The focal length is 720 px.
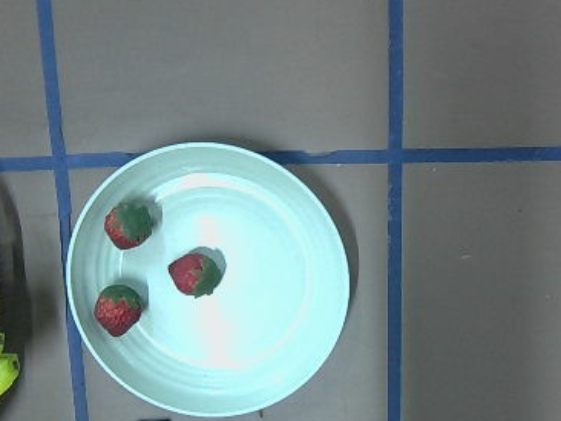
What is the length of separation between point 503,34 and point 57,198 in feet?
1.083

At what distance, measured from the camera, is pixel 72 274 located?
0.507m

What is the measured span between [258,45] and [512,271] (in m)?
0.238

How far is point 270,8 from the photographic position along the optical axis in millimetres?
493

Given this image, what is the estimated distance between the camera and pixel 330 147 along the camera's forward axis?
0.502 metres

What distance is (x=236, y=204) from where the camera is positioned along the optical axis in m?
0.508

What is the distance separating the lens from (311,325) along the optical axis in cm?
50.7

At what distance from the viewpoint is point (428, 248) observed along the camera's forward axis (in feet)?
1.655

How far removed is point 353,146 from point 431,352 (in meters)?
0.161

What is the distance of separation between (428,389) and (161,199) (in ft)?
0.779

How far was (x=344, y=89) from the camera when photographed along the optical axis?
0.496 m

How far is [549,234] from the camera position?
49.4 centimetres

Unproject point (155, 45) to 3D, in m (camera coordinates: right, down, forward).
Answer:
(-0.084, -0.112, 0.504)

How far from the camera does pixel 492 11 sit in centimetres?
47.8

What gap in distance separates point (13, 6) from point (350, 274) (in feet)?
0.966

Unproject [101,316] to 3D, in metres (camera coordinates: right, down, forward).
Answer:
(-0.122, 0.073, 0.501)

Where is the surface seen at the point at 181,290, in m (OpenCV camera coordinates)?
(-0.068, 0.055, 0.497)

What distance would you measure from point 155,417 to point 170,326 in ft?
0.247
